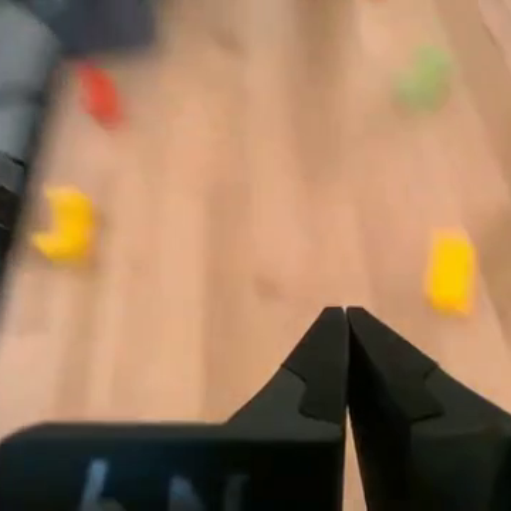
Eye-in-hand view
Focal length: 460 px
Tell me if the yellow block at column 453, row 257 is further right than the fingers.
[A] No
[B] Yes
B
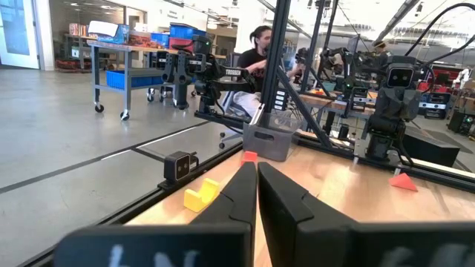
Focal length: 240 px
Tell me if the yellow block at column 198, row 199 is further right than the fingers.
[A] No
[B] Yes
A
